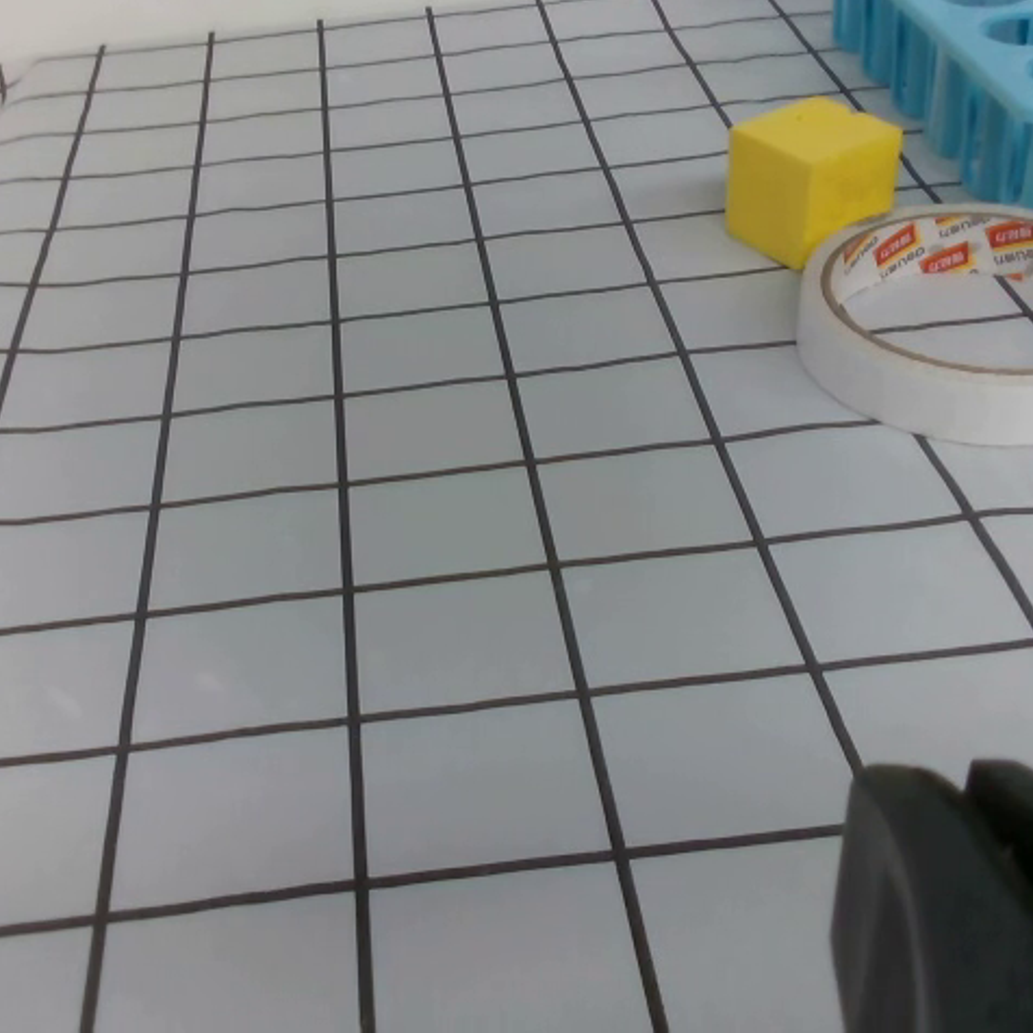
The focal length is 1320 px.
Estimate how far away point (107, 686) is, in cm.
29.7
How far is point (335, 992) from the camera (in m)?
0.235
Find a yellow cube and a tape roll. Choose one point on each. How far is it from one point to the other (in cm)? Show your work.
Yellow cube: pixel (812, 166), depth ≈ 38.7 cm
Tape roll: pixel (923, 393), depth ≈ 33.7 cm
Offset in the image plane ≈ 7.3 cm
Depth offset = 38.7 - 33.7 = 5.0 cm
Straight-line distance = √(offset in the image plane² + depth offset²) = √(7.3² + 5.0²) = 8.8 cm
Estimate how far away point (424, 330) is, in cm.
40.5
